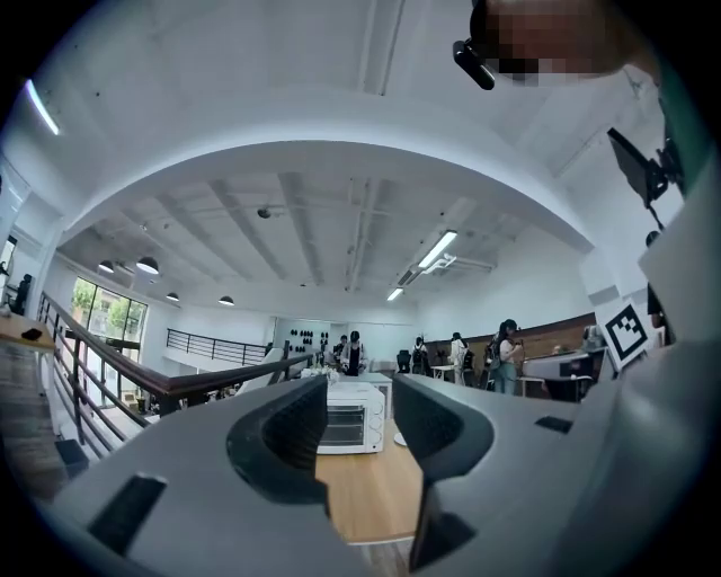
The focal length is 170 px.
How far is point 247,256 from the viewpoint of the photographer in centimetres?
494.7

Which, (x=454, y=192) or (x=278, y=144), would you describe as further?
(x=454, y=192)

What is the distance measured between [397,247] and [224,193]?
3.954m

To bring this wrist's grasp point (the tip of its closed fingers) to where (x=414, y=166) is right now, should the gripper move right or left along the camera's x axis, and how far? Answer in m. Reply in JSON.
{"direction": "right", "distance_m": 0.313}

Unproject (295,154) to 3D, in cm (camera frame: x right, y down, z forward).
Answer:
(-35.2, -76.5, 76.8)

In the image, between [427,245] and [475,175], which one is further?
[427,245]

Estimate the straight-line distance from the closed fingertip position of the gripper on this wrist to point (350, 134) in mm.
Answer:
1127

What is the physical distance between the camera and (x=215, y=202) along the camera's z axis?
8.927 feet

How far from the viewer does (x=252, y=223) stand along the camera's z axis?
140.93 inches

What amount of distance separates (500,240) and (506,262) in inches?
18.41

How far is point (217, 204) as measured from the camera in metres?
2.789

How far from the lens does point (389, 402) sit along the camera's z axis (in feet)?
7.236

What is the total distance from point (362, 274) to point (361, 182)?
3.494 m

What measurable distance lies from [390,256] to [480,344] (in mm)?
3153

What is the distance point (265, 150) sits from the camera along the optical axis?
71.3cm

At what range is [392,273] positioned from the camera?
5.376 metres

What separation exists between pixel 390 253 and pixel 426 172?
3.451 metres

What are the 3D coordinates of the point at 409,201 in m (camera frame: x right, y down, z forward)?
(0.871, -1.560, 2.660)

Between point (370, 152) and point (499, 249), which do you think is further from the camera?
point (499, 249)

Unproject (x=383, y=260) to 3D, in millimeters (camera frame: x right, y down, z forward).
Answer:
(693, -863, 4681)

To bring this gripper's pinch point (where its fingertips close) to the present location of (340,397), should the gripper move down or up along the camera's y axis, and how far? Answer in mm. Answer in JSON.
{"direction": "down", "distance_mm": 370}

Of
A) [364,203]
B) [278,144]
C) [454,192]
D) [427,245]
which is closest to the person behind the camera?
[278,144]

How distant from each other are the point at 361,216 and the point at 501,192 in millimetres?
2396

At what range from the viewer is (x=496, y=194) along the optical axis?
90.6 cm

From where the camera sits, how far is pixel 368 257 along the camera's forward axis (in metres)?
4.605

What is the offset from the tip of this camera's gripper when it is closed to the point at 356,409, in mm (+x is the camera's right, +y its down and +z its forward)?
(-17, 408, 477)

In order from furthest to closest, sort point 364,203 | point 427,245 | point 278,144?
point 427,245
point 364,203
point 278,144
